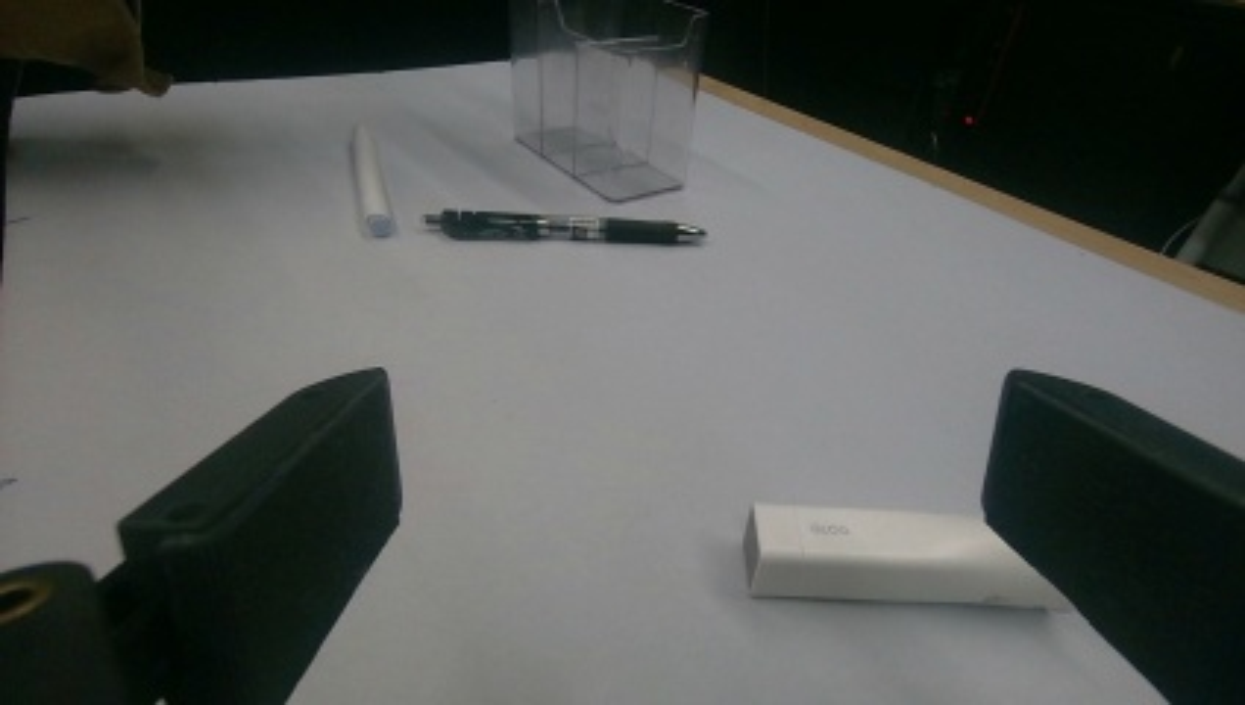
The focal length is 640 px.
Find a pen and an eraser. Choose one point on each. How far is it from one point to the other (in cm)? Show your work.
Pen: at (465, 224), depth ≈ 32.8 cm
Eraser: at (823, 553), depth ≈ 16.8 cm
Offset across the image ≈ 17.9 cm
Depth offset = 32.8 − 16.8 = 16.0 cm
Straight-line distance = √(offset across the image² + depth offset²) = √(17.9² + 16.0²) = 24.0 cm
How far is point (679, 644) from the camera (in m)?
0.165
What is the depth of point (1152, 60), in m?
1.478
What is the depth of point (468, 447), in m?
0.216
